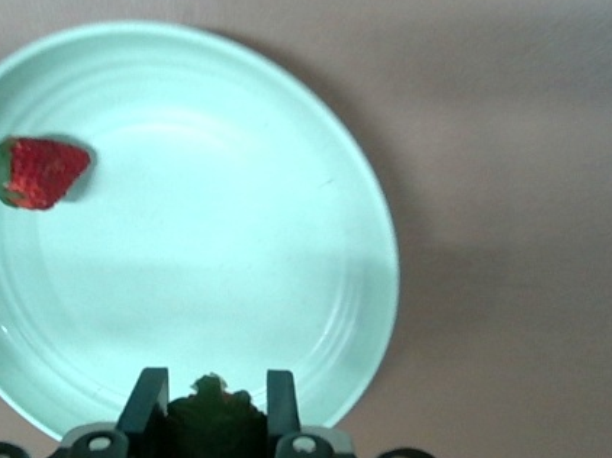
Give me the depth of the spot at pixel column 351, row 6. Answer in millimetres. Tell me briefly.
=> Roughly 207 millimetres from the viewpoint.
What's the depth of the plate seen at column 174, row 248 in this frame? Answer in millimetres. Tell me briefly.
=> 241 millimetres, roughly.
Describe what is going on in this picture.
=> A pale mint-green plate sits on a plain brownish-grey surface, with a red strawberry near its left side. At the bottom, the dark fingers of a gripper are on either side of a dark object with a leafy-looking top.
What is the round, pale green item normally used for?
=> It is normally used for serving or holding food.
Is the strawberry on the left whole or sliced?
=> It looks whole
